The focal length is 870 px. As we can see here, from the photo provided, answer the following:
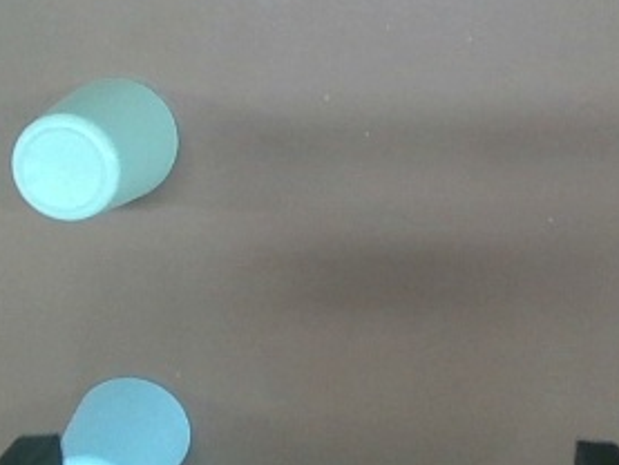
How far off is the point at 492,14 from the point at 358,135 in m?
0.106

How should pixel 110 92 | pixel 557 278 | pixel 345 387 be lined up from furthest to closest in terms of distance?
pixel 345 387 > pixel 557 278 > pixel 110 92

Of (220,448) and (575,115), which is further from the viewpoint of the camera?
(220,448)

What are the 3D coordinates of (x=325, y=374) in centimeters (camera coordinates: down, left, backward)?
(8.9, -1.1, -56.2)

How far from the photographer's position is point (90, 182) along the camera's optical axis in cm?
45.0

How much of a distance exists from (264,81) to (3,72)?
15.7cm

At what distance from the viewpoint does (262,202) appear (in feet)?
1.749

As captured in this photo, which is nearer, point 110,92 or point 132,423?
point 110,92

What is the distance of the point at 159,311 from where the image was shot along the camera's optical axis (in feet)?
1.839

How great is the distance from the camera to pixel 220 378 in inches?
22.44

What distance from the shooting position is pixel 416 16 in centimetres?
49.1

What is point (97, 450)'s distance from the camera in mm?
507

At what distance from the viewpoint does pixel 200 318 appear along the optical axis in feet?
1.835

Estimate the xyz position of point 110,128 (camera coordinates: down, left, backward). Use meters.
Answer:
(-0.054, 0.102, -0.452)

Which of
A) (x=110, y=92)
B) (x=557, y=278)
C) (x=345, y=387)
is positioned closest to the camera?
(x=110, y=92)

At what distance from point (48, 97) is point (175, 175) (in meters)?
0.089

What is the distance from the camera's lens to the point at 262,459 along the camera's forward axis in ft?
1.914

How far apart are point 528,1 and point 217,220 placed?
8.98 inches

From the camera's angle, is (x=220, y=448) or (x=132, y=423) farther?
(x=220, y=448)

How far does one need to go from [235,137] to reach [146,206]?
2.80 inches

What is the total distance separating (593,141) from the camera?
19.75 inches

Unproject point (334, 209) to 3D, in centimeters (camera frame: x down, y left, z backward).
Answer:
(-1.5, -1.6, -53.0)

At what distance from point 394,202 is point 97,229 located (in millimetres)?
184
